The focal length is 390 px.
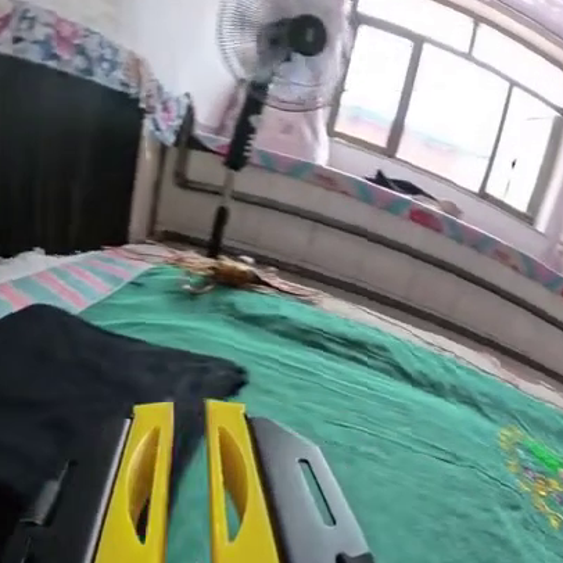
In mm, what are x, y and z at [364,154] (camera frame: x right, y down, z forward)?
(763, -1169, 3601)

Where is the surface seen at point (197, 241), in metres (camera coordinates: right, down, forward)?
(-0.349, -0.177, 1.678)

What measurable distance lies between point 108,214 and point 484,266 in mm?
1455

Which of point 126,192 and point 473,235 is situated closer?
point 126,192

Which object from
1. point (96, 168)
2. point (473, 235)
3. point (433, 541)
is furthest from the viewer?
point (473, 235)

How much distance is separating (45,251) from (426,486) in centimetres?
77.9

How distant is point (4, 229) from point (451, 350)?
3.481 ft

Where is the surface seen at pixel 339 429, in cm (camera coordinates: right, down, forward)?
(8.0, 18.4, 48.1)

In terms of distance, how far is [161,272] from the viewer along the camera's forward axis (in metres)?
0.81

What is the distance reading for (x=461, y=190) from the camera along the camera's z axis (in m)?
3.60

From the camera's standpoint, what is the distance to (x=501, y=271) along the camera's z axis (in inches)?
63.59

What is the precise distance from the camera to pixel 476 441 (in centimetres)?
57.3

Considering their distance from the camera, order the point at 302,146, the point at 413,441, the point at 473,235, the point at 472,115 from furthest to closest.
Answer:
the point at 472,115
the point at 302,146
the point at 473,235
the point at 413,441

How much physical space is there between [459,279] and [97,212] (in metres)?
1.41

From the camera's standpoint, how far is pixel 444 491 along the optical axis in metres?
0.42

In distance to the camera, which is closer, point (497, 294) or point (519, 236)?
point (497, 294)

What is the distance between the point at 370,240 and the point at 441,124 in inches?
102.52

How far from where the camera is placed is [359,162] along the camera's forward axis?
3.59 m

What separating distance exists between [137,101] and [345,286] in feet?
3.52

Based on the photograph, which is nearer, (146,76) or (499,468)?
(499,468)

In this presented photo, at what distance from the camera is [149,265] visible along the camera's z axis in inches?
33.20

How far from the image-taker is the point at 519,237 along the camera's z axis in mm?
3541

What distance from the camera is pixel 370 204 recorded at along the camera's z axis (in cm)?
161.6
